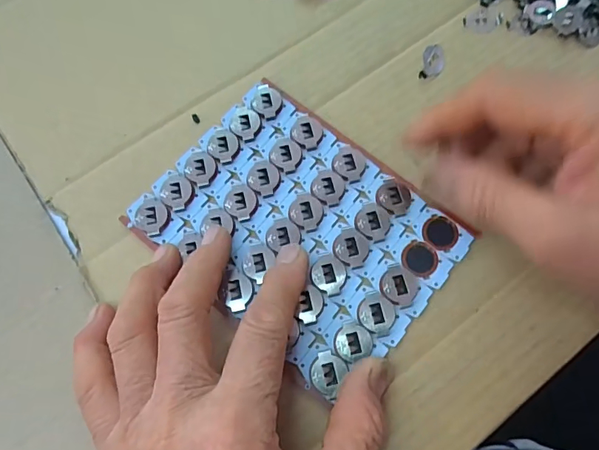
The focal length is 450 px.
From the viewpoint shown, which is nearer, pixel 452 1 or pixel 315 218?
pixel 315 218

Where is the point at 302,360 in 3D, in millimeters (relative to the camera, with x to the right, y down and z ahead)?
(1, 64, 212)

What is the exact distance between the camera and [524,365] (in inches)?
8.32

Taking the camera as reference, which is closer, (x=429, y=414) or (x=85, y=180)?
(x=429, y=414)

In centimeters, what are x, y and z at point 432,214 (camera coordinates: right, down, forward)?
(7.0, -0.6, 23.4)

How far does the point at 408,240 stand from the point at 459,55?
125 mm

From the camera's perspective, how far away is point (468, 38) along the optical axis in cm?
27.5

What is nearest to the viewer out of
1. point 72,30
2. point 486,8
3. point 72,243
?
point 72,243

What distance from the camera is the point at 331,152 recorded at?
0.813 feet

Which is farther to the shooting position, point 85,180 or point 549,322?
point 85,180

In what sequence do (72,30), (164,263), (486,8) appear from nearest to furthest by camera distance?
(164,263) < (486,8) < (72,30)

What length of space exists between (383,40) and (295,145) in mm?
94

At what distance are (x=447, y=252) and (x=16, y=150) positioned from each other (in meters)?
0.246

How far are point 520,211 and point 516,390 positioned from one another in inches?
3.49

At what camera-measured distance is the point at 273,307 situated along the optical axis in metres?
0.188

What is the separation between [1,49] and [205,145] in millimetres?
161

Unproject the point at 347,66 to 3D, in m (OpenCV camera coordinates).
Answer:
(0.029, -0.096, 0.272)

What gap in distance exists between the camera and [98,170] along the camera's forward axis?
254mm

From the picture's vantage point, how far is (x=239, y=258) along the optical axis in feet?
0.751

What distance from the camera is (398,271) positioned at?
0.221 m

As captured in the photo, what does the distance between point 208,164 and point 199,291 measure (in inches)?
3.29

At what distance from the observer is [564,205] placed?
0.167 meters

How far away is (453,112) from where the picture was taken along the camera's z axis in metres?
0.188
